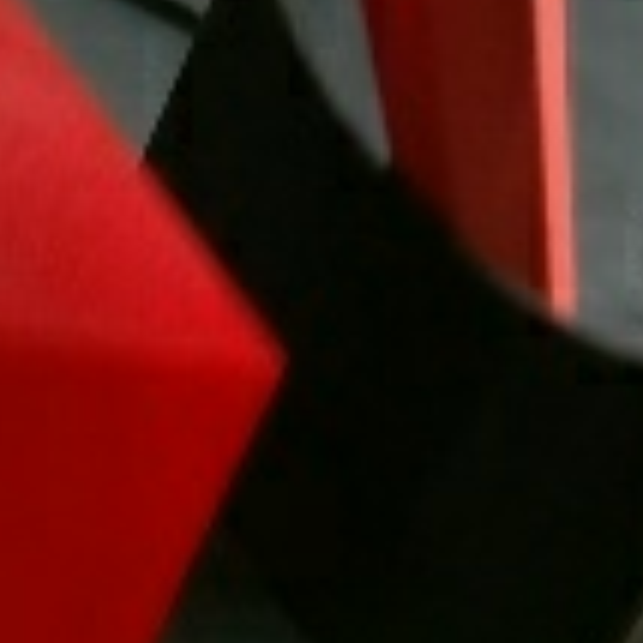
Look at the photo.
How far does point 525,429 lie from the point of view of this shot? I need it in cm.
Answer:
14.6 cm
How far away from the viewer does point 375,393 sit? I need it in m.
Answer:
0.162 m
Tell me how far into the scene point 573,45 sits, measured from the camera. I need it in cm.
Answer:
47.4 cm
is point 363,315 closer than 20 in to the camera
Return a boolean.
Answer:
true
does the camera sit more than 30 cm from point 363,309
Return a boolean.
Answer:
false
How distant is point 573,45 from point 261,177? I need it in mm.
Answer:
338 mm
